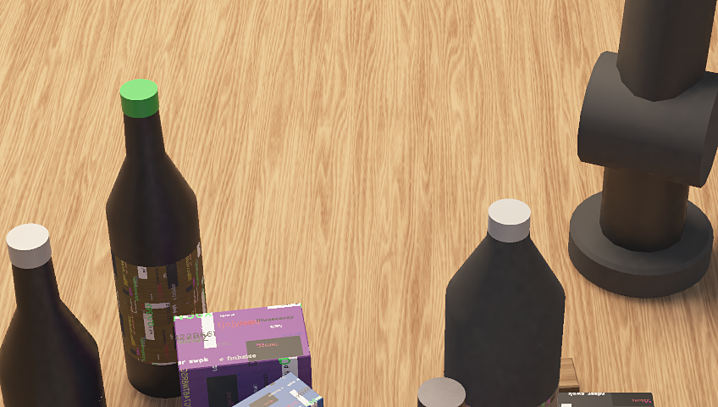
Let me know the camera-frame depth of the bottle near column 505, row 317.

roughly 1.25m

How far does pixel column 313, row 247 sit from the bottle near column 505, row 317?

roughly 0.48m

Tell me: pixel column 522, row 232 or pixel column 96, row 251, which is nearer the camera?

pixel column 522, row 232

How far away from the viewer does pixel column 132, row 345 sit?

roughly 1.51m

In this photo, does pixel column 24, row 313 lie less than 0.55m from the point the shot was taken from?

nope

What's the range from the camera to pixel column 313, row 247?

roughly 1.70m

